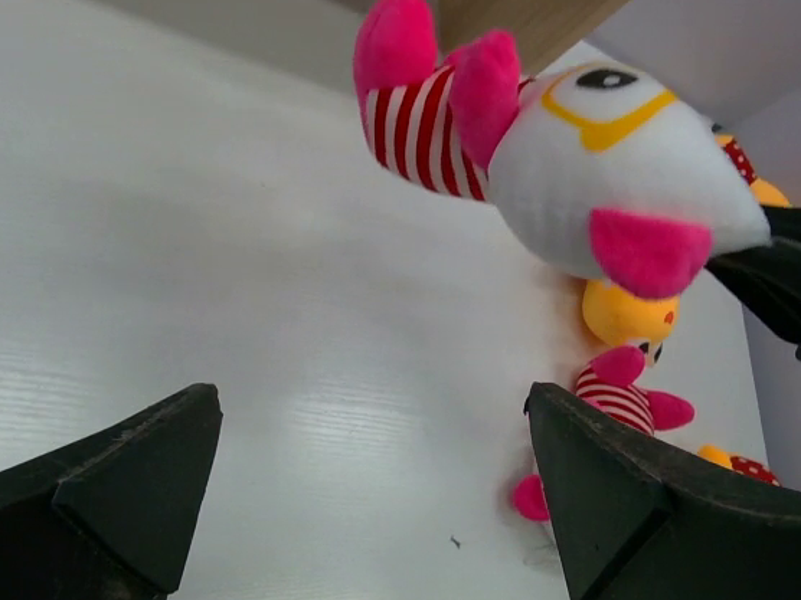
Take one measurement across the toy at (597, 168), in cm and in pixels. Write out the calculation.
Actual size ≈ 17.4 cm
Opposite edges: (360, 30), (736, 249)
Size in the image = √((736 - 360)² + (249 - 30)²) = 435 px
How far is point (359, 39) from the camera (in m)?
0.247
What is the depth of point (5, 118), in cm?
35.0
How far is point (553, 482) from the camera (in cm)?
13.0
